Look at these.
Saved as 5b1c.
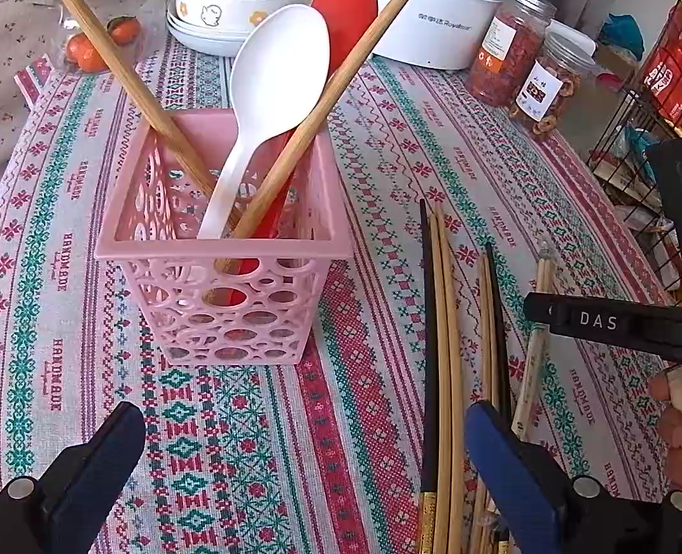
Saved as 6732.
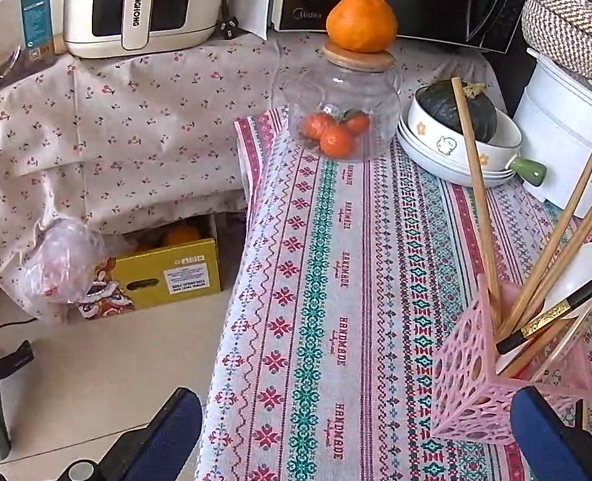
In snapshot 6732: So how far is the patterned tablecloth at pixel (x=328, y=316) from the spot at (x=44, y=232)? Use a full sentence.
A straight line from the patterned tablecloth at pixel (x=328, y=316) to the spot at (x=44, y=232) would be 47.5 cm long.
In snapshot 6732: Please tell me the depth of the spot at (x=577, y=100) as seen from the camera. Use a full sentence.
Relative to the camera, the spot at (x=577, y=100) sits at a depth of 34.4 cm.
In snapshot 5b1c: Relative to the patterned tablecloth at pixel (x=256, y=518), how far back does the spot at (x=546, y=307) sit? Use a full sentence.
The spot at (x=546, y=307) sits deeper in the scene than the patterned tablecloth at pixel (x=256, y=518), by 6.5 cm.
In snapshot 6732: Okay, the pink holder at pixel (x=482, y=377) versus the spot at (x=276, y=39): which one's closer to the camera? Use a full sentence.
Of the pink holder at pixel (x=482, y=377) and the spot at (x=276, y=39), the one in front from the camera's view is the pink holder at pixel (x=482, y=377).
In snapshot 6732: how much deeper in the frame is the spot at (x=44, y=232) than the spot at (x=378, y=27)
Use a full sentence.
The distance from the camera to the spot at (x=44, y=232) minus the distance to the spot at (x=378, y=27) comes out to 13.8 cm.
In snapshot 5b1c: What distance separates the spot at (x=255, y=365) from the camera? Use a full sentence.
The photo places the spot at (x=255, y=365) at a depth of 19.1 cm.
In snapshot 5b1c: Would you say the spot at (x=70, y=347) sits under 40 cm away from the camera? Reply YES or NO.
YES
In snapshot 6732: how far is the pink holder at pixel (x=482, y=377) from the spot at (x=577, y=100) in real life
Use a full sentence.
The real-world distance between the spot at (x=577, y=100) and the pink holder at pixel (x=482, y=377) is approximately 38.6 cm.
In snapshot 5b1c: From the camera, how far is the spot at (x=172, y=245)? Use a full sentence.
The spot at (x=172, y=245) lies at roughly 10.4 cm from the camera.
